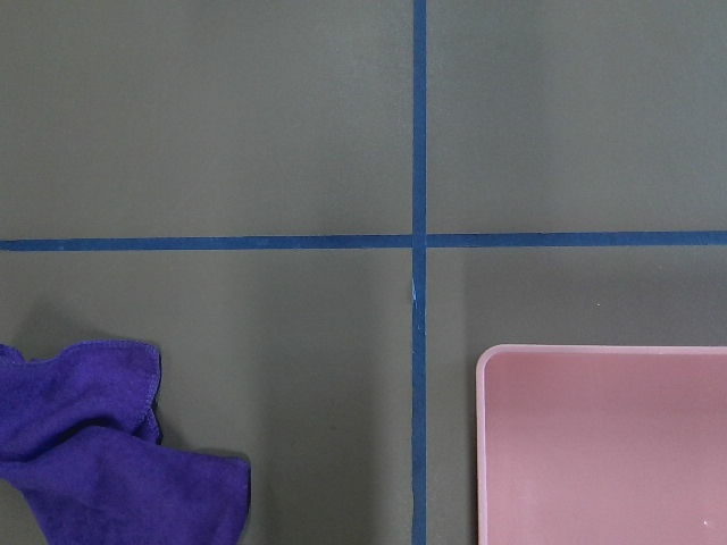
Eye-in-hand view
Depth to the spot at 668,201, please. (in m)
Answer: 0.38 m
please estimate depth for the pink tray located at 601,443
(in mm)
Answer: 363 mm
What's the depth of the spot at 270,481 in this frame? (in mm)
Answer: 395 mm
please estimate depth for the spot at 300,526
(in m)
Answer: 0.39 m
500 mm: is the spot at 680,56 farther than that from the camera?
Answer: nope
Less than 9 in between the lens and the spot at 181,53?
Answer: nope
